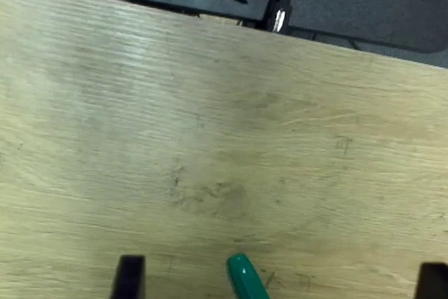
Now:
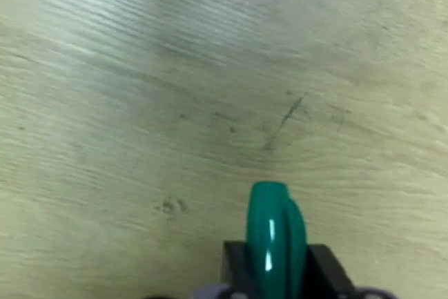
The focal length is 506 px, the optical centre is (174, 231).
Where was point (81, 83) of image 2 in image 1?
[102, 291]
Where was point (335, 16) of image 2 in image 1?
[291, 210]
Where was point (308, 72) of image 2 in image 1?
[276, 253]
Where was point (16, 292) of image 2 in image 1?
out of view
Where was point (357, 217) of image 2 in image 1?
out of view
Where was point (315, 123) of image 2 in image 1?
[288, 289]
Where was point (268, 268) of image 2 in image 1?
moved
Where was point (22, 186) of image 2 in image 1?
out of view
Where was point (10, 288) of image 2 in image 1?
out of view
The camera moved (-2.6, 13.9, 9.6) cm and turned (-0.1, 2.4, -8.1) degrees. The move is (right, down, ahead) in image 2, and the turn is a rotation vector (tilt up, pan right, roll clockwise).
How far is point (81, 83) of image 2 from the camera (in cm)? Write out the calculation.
Match in image 1: (102, 291)
Lens distortion: small
With the camera's turn undone = (102, 291) rotated by (0.1, -2.4, 8.1) degrees = (73, 278)
Disparity in y = 278 - 83 = 195 px
Pixels from centre = 278 - 231 = 47 px
Depth = (focal length × move down - pixels from centre × move ahead) / disparity = (506 × 13.9 - 47 × 9.6) / 195 = (7033.4 - 451.2) / 195 = 6582.2 / 195 = 33.8 cm
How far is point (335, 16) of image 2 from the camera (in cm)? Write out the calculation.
Match in image 1: (291, 210)
Lens distortion: small
With the camera's turn undone = (291, 210) rotated by (0.1, -2.4, 8.1) degrees = (271, 224)
Disparity in y = 224 - 16 = 208 px
Pixels from centre = 224 - 231 = -7 px
Depth = (focal length × move down - pixels from centre × move ahead) / disparity = (506 × 13.9 - (-7) × 9.6) / 208 = (7033.4 - (-67.2)) / 208 = 7100.6 / 208 = 34.1 cm
